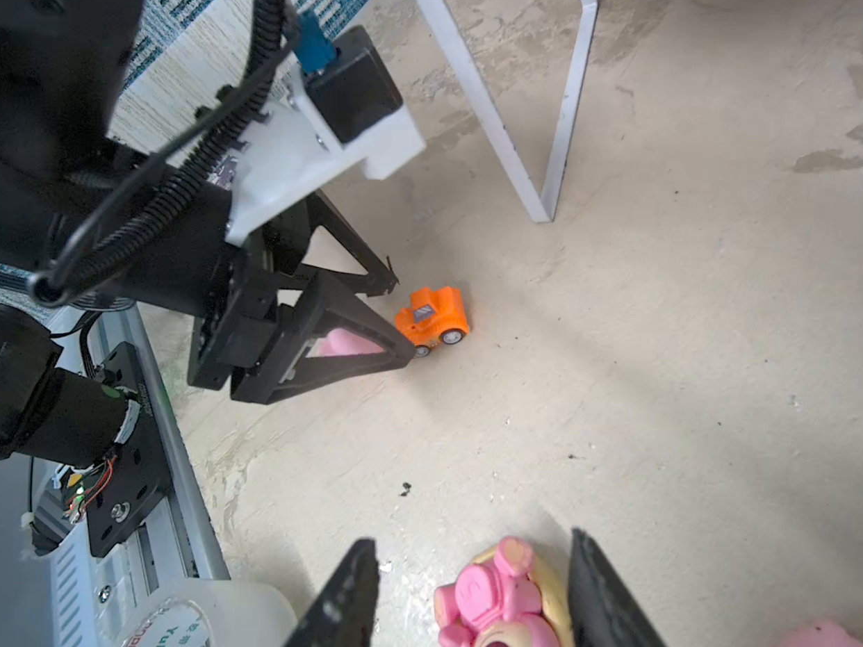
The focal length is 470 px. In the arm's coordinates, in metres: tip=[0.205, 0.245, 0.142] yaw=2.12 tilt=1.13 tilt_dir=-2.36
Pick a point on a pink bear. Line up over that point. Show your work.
Pink bear: pixel (499, 642)
Where the gripper would land: (609, 610)
Offset right in the picture ~ -0.033 m
Offset up in the picture ~ -0.010 m
Picture right, in the arm's axes = (cos(yaw), sin(yaw)) = (cos(2.12), sin(2.12)) = (-0.522, 0.853)
Picture up, in the arm's axes = (-sin(yaw), cos(yaw)) = (-0.853, -0.522)
Move = offset right * picture right + offset up * picture up = -0.033 * (-0.522, 0.853) + (-0.010) * (-0.853, -0.522) = (0.026, -0.023) m
Goal = tip + move = (0.205, 0.245) + (0.026, -0.023) = (0.231, 0.222) m
Distance to move = sqrt(0.026**2 + (-0.023)**2) = 0.035 m
Lined up to begin with (within 0.02 m)? 0.035 >= 0.02, so no
